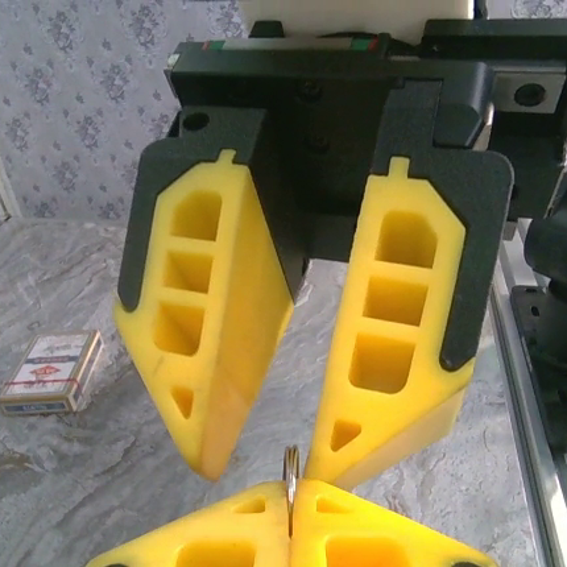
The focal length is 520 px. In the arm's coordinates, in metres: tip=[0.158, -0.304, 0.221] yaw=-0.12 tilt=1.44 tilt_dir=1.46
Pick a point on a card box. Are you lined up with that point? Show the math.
Card box: at (52, 372)
Going straight down, the gripper lands: below the image
Error right in the image: about -0.205 m
Error up in the image: about 0.269 m
Image right, in the arm's axes = (cos(yaw), sin(yaw)) = (cos(-0.12), sin(-0.12)) = (0.993, -0.120)
Image up, in the arm's axes = (-sin(yaw), cos(yaw)) = (0.120, 0.993)
Move = error right * image right + error up * image up = -0.205 * (0.993, -0.120) + 0.269 * (0.120, 0.993) = (-0.171, 0.292) m
Goal = tip + move = (0.158, -0.304) + (-0.171, 0.292) = (-0.013, -0.012) m
Length of the move = sqrt((-0.171)^2 + 0.292^2) = 0.338 m
Lined up (within 0.02 m)? 0.338 >= 0.02, so no
